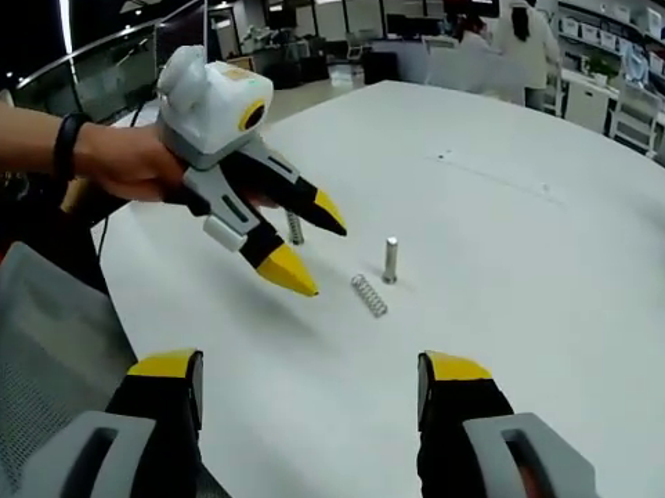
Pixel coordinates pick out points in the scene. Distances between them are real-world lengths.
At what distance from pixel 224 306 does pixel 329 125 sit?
571 mm

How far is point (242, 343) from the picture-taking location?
0.915 feet

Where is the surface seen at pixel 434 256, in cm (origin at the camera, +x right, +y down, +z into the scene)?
(12.5, 1.0, 34.3)

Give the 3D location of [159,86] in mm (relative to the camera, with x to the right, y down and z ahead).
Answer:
(-112, -106, 146)

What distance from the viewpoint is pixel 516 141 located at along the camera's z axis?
1.877 ft

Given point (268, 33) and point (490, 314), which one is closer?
point (490, 314)

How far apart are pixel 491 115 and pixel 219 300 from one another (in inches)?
33.66

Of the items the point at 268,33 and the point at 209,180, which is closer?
the point at 209,180

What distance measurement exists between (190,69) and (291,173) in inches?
5.23

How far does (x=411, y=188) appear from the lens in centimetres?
45.6

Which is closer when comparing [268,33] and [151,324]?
[151,324]

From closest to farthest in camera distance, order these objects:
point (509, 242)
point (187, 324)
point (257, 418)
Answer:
point (257, 418)
point (187, 324)
point (509, 242)

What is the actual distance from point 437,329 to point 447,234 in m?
0.15

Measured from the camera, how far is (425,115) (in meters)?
0.72

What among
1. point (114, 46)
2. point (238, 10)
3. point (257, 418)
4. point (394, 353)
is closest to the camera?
point (257, 418)

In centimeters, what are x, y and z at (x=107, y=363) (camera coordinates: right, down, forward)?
(-25.4, 13.9, 24.5)

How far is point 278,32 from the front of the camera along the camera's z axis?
4128 mm

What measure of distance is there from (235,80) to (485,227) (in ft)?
1.17

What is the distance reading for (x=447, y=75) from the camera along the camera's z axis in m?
1.06

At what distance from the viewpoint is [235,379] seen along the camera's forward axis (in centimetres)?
24.8

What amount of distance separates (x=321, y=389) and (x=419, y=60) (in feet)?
15.62

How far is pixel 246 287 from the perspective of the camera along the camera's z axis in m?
0.34

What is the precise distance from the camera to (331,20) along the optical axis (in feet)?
15.04
